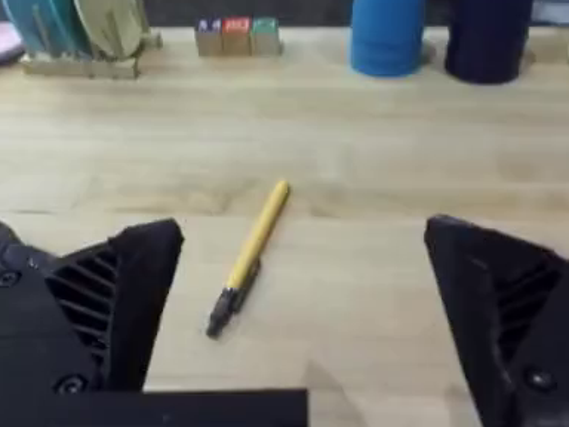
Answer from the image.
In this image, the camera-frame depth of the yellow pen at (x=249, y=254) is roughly 0.370 m.
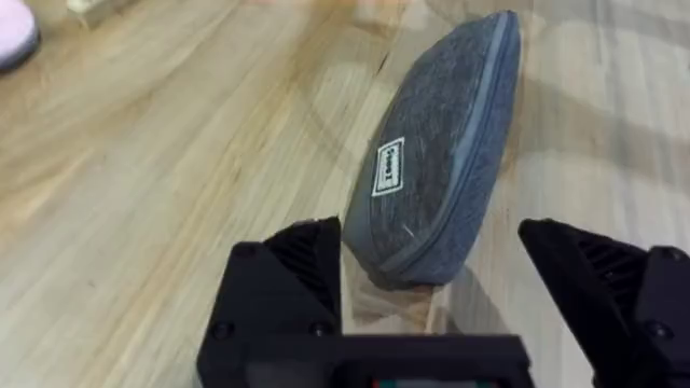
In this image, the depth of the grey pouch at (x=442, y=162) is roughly 0.190 m.
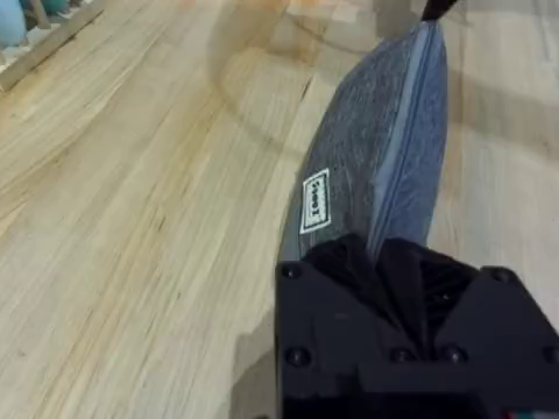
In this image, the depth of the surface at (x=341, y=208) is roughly 0.203 m.
